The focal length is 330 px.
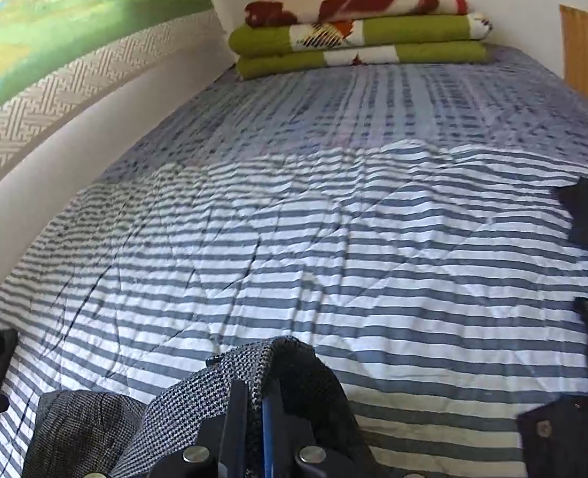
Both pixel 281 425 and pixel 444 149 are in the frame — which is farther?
pixel 444 149

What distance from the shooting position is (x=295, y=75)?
3.386 feet

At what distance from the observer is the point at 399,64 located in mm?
894

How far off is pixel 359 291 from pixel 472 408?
0.141m

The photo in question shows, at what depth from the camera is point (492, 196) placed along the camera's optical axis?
340 millimetres

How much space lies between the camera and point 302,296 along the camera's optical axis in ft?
0.978

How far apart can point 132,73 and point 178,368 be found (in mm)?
1000

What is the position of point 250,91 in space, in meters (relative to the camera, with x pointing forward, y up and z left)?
(1.007, 0.492, 0.128)

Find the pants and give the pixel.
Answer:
[200,404]

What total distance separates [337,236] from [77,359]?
1.108 ft

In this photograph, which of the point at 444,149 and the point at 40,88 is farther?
the point at 40,88

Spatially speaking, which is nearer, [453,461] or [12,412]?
[453,461]

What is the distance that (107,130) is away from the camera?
83.6cm

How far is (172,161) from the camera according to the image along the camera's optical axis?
708 millimetres

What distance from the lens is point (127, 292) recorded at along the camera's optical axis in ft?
1.238

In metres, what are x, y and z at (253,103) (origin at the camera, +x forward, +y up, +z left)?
(0.880, 0.390, 0.103)

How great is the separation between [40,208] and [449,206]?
850mm

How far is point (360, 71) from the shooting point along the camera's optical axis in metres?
0.900
